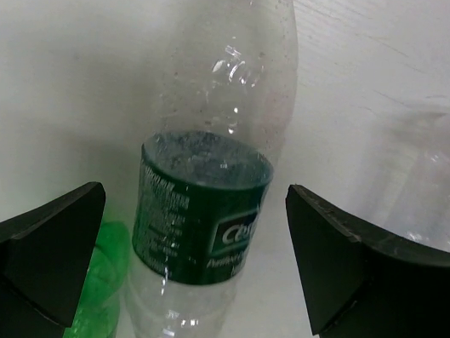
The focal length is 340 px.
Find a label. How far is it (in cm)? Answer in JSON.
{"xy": [193, 227], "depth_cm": 14.2}
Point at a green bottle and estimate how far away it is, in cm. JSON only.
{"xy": [91, 334], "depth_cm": 18.1}
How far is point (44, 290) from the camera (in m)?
0.099
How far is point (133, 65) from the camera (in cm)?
17.4
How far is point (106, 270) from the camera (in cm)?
17.6
